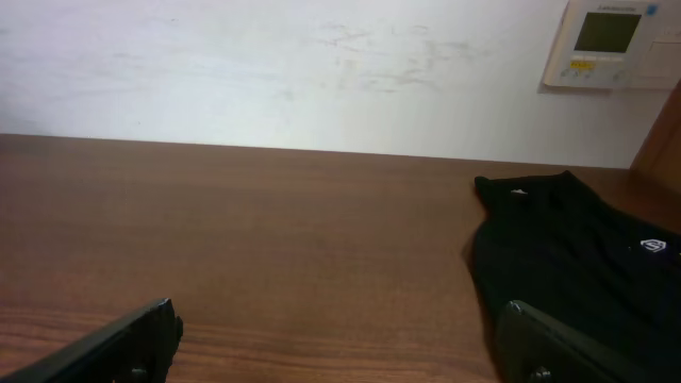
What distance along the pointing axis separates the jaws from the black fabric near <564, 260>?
Something like 246mm.
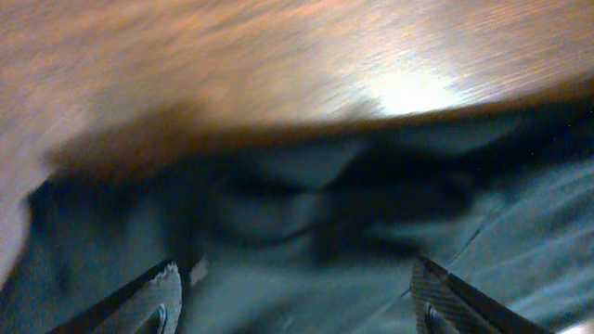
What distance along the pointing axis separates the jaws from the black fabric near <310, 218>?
Something like 60mm.
